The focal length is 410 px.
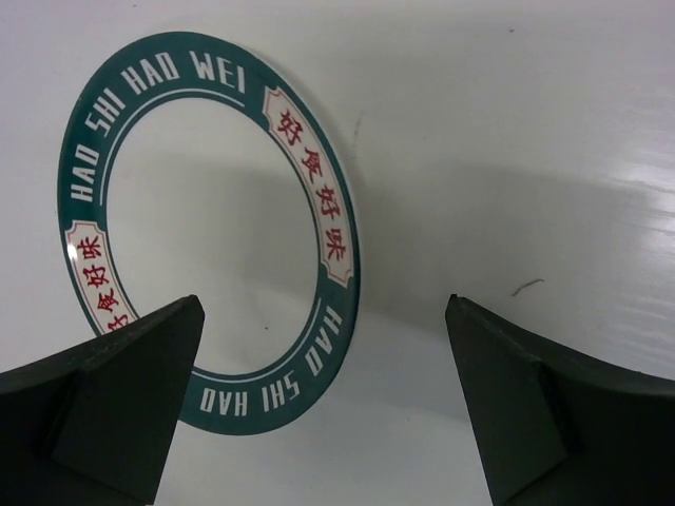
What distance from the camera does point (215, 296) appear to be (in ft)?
0.670

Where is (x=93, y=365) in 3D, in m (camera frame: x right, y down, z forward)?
(-0.051, 0.023, 0.085)

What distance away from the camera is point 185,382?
0.434 ft

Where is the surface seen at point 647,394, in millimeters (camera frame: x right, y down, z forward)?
(40, 19, 54)

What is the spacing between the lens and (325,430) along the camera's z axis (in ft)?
0.624

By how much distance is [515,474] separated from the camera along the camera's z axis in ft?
0.304

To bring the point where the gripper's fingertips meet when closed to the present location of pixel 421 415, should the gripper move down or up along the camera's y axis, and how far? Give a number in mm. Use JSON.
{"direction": "down", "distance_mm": 47}

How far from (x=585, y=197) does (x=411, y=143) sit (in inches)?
2.27

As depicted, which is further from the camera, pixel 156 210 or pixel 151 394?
pixel 156 210

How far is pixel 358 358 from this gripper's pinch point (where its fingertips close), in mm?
38

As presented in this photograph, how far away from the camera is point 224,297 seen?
0.662ft

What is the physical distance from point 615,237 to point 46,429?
147 mm

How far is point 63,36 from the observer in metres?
0.217

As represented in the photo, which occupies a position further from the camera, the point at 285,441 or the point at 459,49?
the point at 285,441

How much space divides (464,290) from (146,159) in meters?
0.165

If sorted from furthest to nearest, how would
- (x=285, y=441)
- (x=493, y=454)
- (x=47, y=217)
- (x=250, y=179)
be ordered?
(x=47, y=217) > (x=285, y=441) > (x=250, y=179) > (x=493, y=454)

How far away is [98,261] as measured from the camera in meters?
0.227

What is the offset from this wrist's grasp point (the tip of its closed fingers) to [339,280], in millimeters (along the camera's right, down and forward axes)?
(6, -8, 10)

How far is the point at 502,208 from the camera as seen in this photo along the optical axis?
0.446ft

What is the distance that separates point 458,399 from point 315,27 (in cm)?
14.9

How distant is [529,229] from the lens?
0.133 meters

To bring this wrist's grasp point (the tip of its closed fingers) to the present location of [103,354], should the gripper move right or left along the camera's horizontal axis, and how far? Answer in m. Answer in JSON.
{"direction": "left", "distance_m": 0.046}

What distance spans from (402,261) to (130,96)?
0.487 ft

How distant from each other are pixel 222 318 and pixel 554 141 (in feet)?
0.533

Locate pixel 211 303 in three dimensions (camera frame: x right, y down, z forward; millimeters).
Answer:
(-65, 25, 206)

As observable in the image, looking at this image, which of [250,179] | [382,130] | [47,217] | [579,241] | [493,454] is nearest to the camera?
[493,454]

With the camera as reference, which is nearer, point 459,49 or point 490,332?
point 490,332
